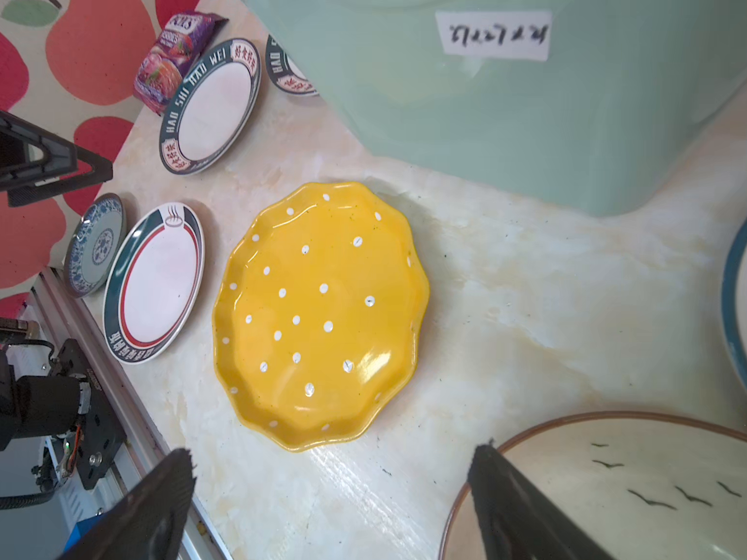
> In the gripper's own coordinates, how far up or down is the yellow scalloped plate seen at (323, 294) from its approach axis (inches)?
Down 1.8 inches.
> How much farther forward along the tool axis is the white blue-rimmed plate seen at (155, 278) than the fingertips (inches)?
Around 11.6 inches.
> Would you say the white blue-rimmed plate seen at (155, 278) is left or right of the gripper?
Left.
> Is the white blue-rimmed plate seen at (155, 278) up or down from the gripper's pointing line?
Down.
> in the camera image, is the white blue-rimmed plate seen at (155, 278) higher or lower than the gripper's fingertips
Higher.
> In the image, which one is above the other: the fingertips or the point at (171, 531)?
The fingertips.
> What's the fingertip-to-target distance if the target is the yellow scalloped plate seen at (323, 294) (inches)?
Around 7.1 inches.
